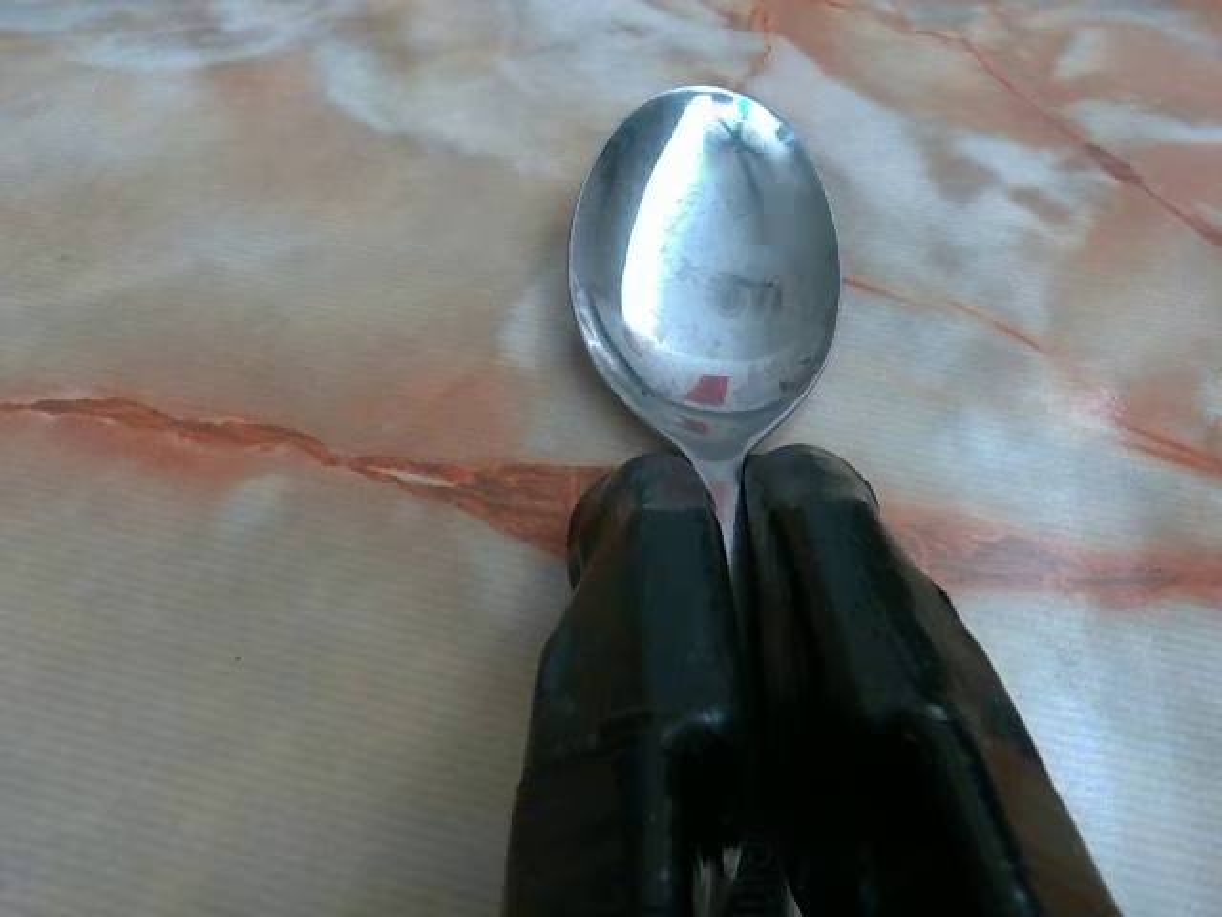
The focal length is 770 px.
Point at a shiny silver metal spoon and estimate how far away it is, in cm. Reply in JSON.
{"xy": [701, 239], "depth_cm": 12.4}
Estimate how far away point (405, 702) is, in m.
0.092
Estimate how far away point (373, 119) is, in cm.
14.8
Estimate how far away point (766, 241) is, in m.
0.124
